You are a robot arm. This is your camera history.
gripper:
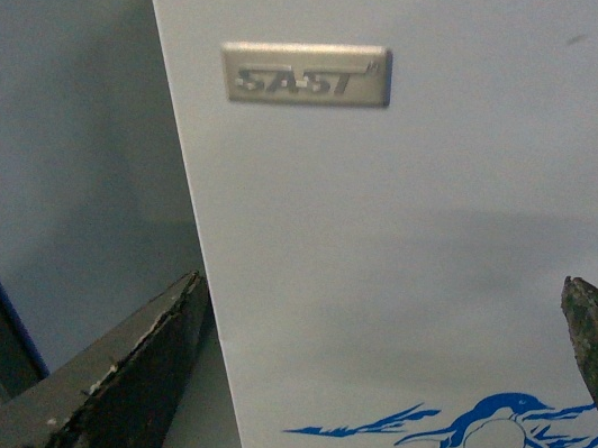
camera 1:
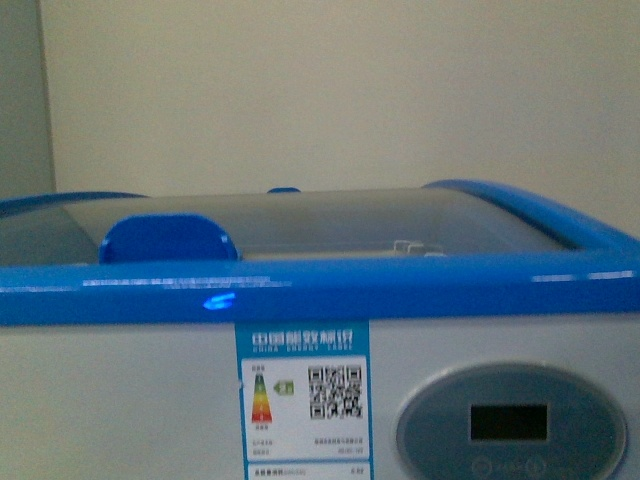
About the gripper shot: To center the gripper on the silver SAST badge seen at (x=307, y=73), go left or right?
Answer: left
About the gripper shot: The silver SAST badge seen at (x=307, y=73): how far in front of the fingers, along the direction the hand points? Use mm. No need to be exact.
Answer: 108
